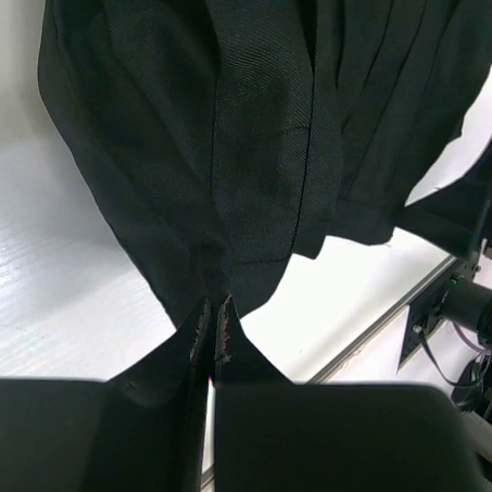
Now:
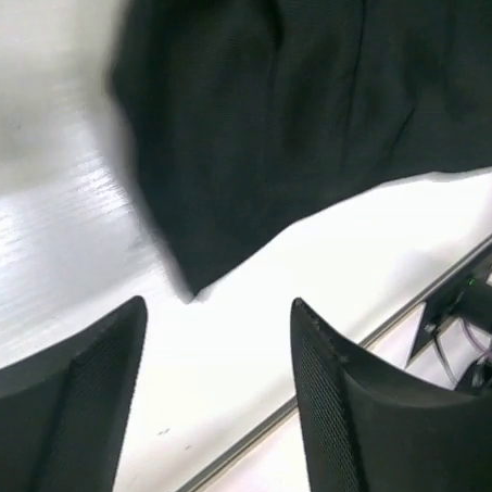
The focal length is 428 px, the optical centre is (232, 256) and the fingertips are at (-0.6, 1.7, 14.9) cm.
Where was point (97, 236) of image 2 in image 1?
[76, 257]
